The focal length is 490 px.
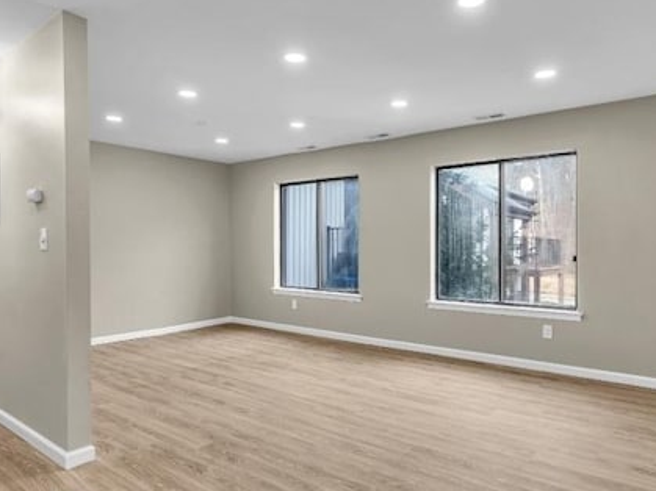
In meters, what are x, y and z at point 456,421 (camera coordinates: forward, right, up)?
(3.51, 0.95, -1.29)

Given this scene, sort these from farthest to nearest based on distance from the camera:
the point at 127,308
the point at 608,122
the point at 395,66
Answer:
the point at 127,308 → the point at 608,122 → the point at 395,66

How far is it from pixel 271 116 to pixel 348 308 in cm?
273

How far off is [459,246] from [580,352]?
171 cm

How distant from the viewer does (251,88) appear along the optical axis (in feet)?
13.8

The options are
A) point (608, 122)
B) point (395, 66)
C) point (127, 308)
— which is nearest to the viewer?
point (395, 66)

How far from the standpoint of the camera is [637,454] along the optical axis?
9.48 feet

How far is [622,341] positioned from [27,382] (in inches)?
188

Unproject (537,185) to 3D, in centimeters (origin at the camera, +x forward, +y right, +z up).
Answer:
(503, 222, 64)

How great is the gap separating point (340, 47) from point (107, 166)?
4.35m

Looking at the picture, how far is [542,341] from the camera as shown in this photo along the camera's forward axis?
15.8 ft

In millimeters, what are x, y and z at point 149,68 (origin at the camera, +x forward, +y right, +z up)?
(3766, -1348, 1351)

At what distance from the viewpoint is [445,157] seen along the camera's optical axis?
5.58 m

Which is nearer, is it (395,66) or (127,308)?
(395,66)

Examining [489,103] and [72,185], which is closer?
[72,185]

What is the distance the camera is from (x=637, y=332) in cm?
424

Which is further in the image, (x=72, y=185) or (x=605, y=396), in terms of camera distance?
(x=605, y=396)

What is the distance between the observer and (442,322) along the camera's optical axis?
18.2 feet

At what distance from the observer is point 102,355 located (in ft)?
18.6

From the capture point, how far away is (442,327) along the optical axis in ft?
18.3

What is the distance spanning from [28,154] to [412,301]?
4138 millimetres

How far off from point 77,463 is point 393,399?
2.31 metres

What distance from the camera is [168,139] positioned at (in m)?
6.28
